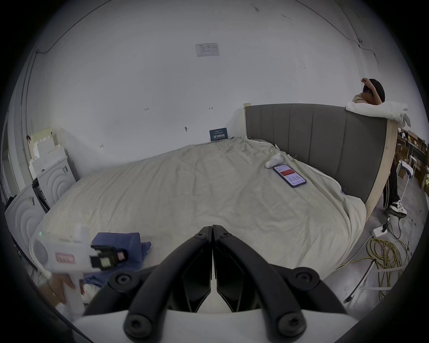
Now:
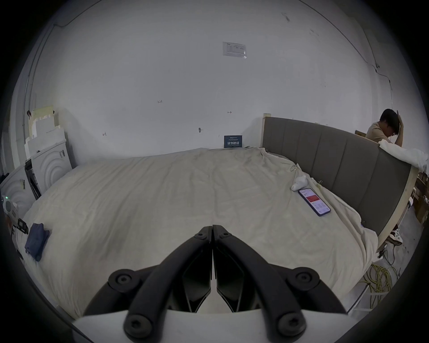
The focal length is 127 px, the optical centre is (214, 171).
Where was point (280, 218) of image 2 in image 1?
[250, 191]
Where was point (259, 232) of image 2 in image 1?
[228, 204]
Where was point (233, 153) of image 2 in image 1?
[218, 144]
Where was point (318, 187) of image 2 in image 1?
[294, 162]
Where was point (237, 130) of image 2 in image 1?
[221, 124]
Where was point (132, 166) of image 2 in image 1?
[129, 169]
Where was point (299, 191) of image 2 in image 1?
[274, 167]
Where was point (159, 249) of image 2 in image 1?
[147, 224]
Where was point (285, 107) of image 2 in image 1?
[265, 94]
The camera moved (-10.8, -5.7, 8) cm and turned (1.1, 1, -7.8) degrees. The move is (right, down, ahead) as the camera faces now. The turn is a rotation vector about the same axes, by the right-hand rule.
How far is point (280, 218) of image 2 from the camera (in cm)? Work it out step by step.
Same point in image 1: (250, 191)
Lens distortion: too large to triangulate
Depth by eye ~ 37.0 cm
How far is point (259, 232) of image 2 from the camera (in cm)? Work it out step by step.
Same point in image 1: (228, 204)
Lens distortion: too large to triangulate
Depth by eye ~ 33.3 cm
